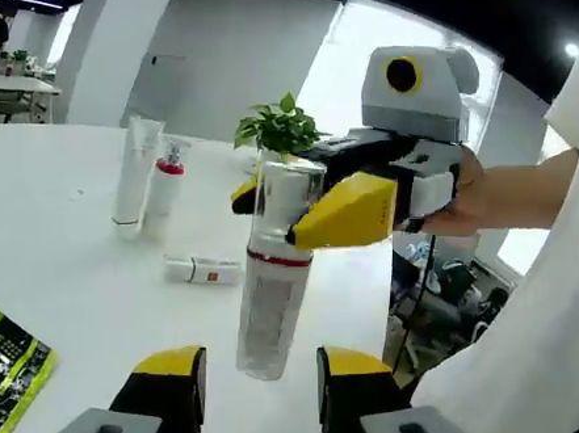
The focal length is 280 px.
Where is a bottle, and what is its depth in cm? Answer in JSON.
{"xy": [290, 184], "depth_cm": 10.4}
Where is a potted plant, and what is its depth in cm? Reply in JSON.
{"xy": [281, 130], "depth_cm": 106.5}
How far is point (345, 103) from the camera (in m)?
2.314
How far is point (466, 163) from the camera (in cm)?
14.5
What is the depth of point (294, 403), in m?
0.248
